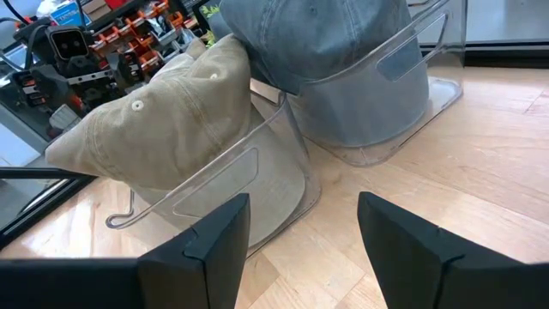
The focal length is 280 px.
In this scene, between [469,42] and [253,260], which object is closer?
[253,260]

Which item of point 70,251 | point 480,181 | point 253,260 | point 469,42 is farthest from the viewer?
point 70,251

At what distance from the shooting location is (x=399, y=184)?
0.780ft

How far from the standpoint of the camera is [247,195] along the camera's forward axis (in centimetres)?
10.2

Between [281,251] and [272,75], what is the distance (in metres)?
0.17

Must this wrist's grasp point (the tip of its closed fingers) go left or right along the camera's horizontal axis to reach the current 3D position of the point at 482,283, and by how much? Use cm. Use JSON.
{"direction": "right", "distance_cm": 2.6}

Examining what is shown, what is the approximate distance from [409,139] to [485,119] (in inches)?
2.51

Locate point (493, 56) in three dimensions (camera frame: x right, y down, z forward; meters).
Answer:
(0.227, -0.104, 0.282)

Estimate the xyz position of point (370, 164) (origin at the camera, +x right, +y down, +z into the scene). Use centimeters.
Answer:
(9.4, 0.8, 27.2)

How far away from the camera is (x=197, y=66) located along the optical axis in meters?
0.24

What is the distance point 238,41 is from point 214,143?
0.12m

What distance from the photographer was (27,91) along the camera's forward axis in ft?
1.40

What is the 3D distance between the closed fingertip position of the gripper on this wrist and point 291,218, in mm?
163

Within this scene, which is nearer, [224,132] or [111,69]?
[224,132]

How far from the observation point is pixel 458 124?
0.833 feet

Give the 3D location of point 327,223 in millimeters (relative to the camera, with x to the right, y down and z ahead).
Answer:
(46, 60, 244)

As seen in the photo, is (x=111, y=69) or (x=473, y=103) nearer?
(x=473, y=103)

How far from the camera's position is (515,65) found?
0.886ft

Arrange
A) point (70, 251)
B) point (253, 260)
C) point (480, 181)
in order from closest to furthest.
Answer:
point (480, 181) < point (253, 260) < point (70, 251)

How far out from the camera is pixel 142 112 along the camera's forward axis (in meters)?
0.21

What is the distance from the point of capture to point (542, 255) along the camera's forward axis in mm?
156

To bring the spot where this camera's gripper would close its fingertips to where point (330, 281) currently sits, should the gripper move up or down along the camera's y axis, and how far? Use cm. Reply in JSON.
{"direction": "down", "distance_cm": 7.5}

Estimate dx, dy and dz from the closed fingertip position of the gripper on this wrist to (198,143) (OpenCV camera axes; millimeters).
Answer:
(-74, -28, 118)

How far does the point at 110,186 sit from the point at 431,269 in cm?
62.9

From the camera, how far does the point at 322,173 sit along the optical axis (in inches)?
11.54

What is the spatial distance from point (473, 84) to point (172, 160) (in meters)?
0.30

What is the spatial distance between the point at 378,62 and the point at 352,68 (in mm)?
21
